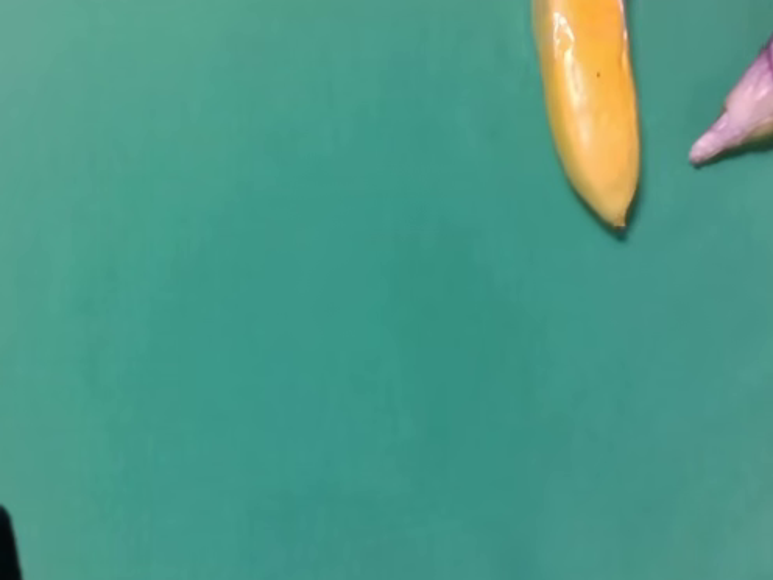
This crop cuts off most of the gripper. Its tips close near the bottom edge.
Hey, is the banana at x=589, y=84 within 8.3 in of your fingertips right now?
no

